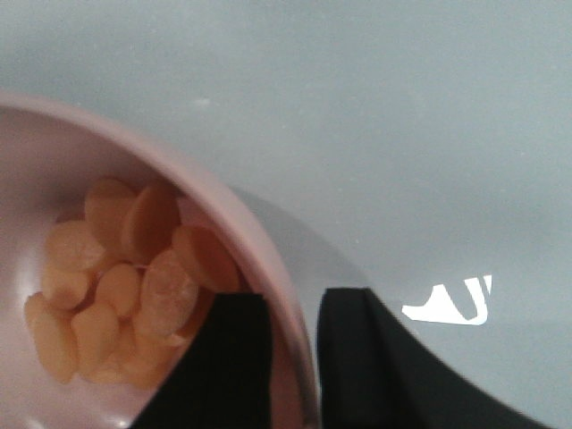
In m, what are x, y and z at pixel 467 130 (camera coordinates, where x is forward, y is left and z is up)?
(0.143, -0.058, 0.024)

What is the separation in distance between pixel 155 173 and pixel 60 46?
65 mm

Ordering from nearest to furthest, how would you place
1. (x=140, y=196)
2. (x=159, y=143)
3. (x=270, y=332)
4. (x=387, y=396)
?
(x=387, y=396), (x=270, y=332), (x=140, y=196), (x=159, y=143)

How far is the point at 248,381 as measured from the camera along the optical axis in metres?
0.085

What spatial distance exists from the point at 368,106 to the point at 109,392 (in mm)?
138

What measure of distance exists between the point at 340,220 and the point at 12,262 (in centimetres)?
11.8

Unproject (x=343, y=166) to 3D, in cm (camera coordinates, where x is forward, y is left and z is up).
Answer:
(15.2, -1.9, 1.3)

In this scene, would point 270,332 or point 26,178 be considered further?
point 26,178

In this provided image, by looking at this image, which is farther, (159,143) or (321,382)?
(159,143)

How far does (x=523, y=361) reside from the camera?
0.155 meters

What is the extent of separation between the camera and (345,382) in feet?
0.281

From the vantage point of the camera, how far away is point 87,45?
157 millimetres

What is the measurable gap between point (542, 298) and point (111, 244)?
14.8 centimetres

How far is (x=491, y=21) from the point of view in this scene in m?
0.136

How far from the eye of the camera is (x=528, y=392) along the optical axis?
15.7 centimetres

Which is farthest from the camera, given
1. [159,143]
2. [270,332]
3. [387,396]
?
[159,143]

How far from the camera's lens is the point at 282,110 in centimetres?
15.2

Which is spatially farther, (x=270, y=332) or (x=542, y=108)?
(x=542, y=108)

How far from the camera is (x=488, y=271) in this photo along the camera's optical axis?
0.152 m

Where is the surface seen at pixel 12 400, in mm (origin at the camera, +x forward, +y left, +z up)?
(156, 98, -69)

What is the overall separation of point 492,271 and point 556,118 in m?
0.054

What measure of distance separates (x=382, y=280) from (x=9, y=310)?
0.444ft

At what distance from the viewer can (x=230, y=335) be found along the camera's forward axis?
10.0cm
